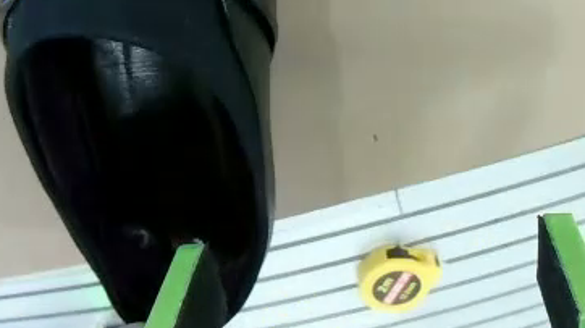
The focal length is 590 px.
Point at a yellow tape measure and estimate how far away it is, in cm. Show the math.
Position in the image: (399, 277)
Endpoints: (359, 278), (438, 278)
Size in pixels = 438 - 359 = 79 px
Real size: about 6.3 cm
Depth = focal length * real size / size in pixels = 590 * 6.3 / 79 = 47.1 cm
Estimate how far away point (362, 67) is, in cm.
23.0
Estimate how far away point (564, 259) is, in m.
0.116
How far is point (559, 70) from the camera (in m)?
0.242
